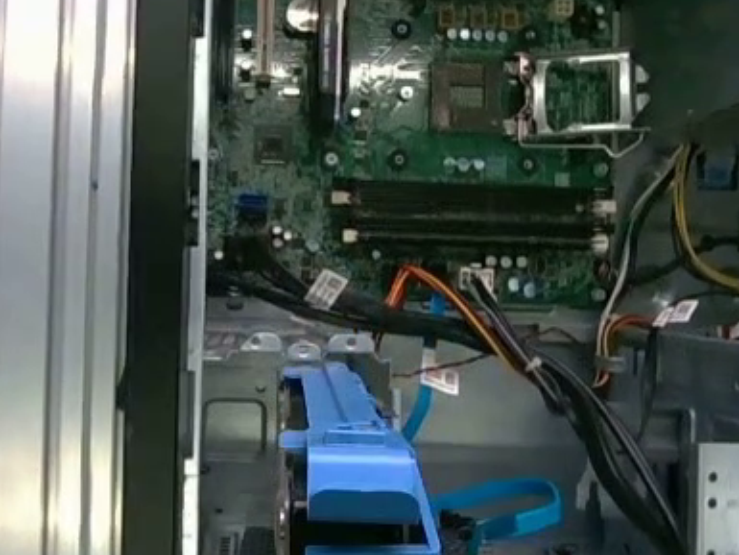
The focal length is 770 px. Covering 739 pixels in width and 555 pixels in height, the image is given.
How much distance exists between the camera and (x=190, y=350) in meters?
0.270

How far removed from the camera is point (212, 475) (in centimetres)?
43.3

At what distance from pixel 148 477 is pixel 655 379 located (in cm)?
25.3

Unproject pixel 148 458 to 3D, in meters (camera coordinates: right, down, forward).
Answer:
(-0.078, 0.063, 0.262)

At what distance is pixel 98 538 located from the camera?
428 millimetres

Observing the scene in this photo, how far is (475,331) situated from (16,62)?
301mm

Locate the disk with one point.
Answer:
(356, 554)

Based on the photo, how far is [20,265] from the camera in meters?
0.422

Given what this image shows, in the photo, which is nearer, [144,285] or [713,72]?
[144,285]

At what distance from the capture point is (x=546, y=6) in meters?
0.449

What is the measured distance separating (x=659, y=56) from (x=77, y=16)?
32.6cm

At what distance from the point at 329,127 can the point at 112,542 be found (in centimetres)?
26.7

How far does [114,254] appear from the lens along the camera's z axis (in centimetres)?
43.0

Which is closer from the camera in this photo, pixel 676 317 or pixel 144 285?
pixel 144 285

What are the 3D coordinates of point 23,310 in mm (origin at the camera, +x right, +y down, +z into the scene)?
(-199, 19, 422)

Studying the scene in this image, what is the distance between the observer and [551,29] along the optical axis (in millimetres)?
450

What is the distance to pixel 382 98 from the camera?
436 mm

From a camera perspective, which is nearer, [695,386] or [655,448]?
[695,386]
